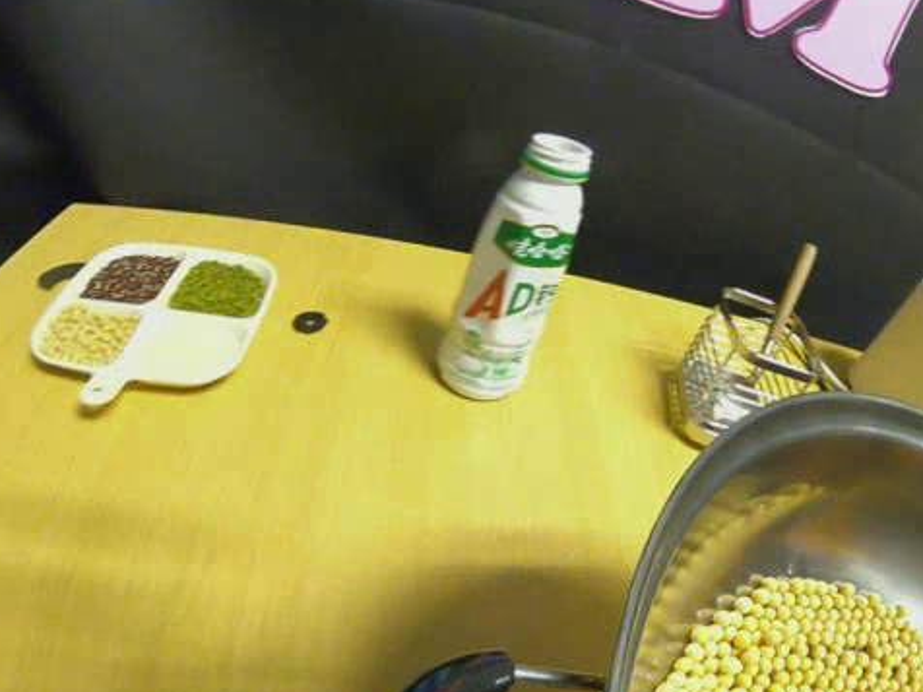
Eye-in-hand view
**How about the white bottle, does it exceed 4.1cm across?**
Yep.

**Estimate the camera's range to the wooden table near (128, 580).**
26.3cm.

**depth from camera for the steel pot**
22.3cm.

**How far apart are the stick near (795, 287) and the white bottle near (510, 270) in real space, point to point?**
25.5cm.

